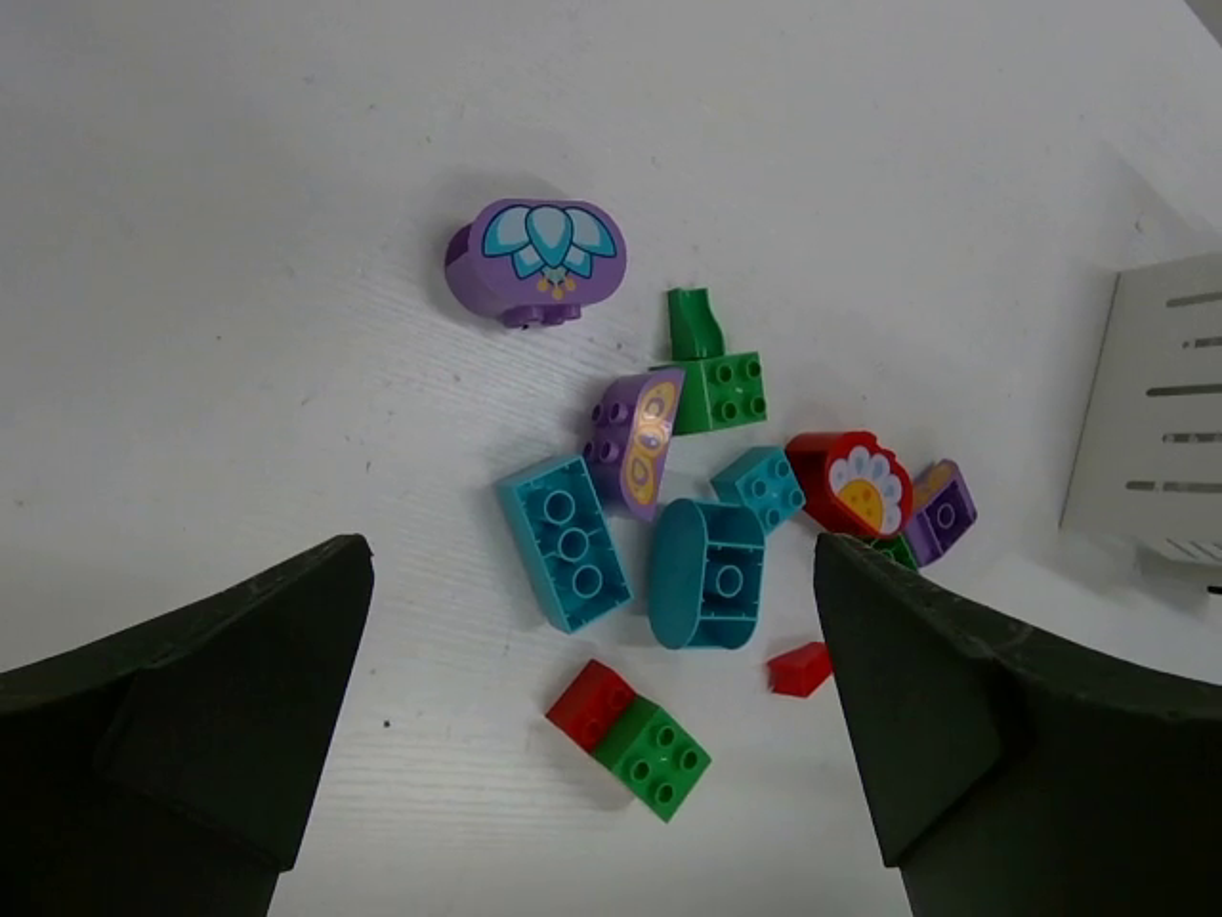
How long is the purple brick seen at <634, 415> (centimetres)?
5.2 cm
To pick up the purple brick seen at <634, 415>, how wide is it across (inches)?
1.2 in
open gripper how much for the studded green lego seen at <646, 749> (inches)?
1.6 in
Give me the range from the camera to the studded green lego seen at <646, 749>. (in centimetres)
29.2 cm
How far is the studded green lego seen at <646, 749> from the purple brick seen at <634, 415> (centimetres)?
13.1 cm
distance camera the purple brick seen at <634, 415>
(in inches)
11.5 in
